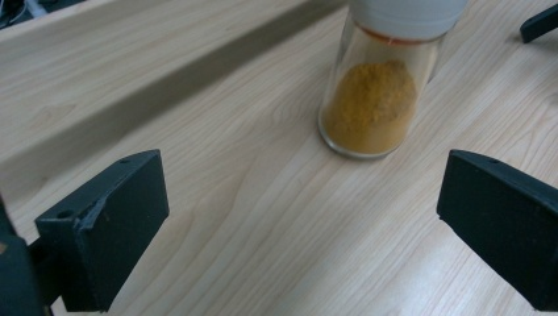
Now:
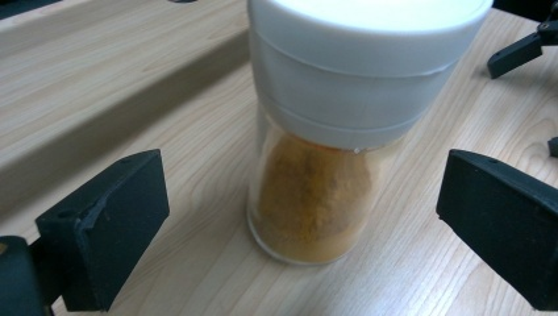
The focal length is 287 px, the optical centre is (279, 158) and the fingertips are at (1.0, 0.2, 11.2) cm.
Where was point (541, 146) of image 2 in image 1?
out of view
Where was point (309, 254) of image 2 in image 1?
[367, 145]
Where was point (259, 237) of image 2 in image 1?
[328, 136]
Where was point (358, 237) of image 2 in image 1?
[406, 136]
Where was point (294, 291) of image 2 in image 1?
[351, 176]
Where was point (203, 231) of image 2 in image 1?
[283, 136]
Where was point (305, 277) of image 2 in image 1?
[361, 168]
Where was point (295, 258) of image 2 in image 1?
[355, 150]
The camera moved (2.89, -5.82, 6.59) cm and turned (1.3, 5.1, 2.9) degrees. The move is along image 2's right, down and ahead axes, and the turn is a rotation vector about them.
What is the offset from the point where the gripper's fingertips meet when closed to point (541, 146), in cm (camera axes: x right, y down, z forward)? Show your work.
In image 1: out of view, so can't triangulate
Depth by eye ≈ 23.8 cm
Right of the camera ≈ 22.0 cm
Down from the camera ≈ -1.0 cm
Offset = (right, down, depth) − fingertips = (22.0, -1.0, 23.8) − (1.0, 0.2, 11.2) = (21.0, -1.2, 12.6) cm
Would the fingertips close on that exact spot? no
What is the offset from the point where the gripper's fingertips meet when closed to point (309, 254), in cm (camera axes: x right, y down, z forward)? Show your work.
In image 1: (367, 145)
Lens distortion: small
Corrected for the turn = (367, 145) rotated by (-1.3, -5.1, -2.9) degrees = (339, 148)
Parallax in y = 148 − 254 = -106 px
Pixels from centre = 148 − 158 = -10 px
Depth = (focal length × move down − pixels from centre × move ahead) / parallax = (287 × (-5.82) − (-10) × 6.59) / (-106) = (-1670.34 − (-65.9)) / (-106) = -1604.44 / (-106) = 15.1 cm
Right of the camera = (x − centre x) × depth / focal length = (309 − 279) × 15.1 / 287 = 1.6 cm
Down from the camera = (y − centre y) × depth / focal length = (254 − 158) × 15.1 / 287 = 5.1 cm
Offset = (right, down, depth) − fingertips = (1.6, 5.1, 15.1) − (1.0, 0.2, 11.2) = (0.6, 4.9, 3.9) cm
Would the fingertips close on that exact spot? no
